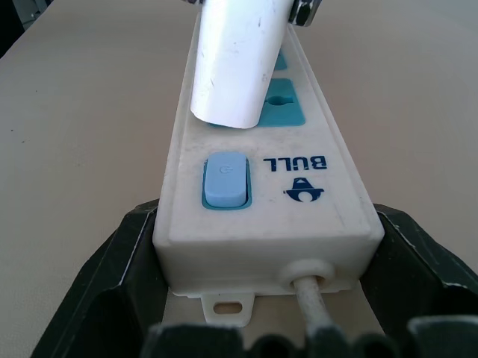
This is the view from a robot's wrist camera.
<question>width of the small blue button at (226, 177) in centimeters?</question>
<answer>1.0 centimetres.</answer>
